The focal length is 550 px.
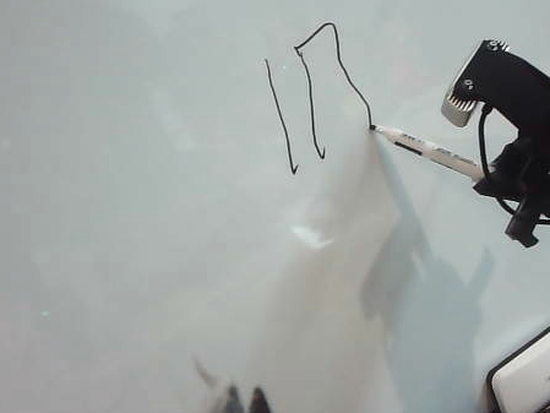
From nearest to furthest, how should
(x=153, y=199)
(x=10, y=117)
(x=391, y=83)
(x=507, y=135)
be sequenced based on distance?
(x=10, y=117) → (x=153, y=199) → (x=391, y=83) → (x=507, y=135)

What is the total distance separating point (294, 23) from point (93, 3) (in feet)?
0.553

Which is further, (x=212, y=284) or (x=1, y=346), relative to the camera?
(x=212, y=284)

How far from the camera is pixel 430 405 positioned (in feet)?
1.952

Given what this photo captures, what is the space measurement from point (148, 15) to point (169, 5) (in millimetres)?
19

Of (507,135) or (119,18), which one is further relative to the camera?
(507,135)

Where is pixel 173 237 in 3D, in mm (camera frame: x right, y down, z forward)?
(-85, 26, 471)

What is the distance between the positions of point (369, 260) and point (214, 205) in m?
0.168

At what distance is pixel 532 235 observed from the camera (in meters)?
0.387

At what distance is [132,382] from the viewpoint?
47.2 cm

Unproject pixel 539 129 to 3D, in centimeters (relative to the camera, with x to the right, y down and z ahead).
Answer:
(18.5, -5.4, 38.2)

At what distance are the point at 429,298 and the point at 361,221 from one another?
120 mm

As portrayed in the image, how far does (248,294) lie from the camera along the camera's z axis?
0.502 metres

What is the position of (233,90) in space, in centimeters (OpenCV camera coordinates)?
(-3.6, -10.0, 47.7)

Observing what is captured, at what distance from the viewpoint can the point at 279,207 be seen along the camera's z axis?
50.5 centimetres

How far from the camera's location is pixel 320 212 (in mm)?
521

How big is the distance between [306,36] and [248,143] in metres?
0.112

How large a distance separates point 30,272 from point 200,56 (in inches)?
8.49

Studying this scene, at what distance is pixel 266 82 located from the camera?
1.598 ft

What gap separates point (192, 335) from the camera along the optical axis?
487mm

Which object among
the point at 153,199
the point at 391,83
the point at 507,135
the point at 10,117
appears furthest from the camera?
the point at 507,135

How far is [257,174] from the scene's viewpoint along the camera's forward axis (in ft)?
1.620

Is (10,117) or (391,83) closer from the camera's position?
(10,117)
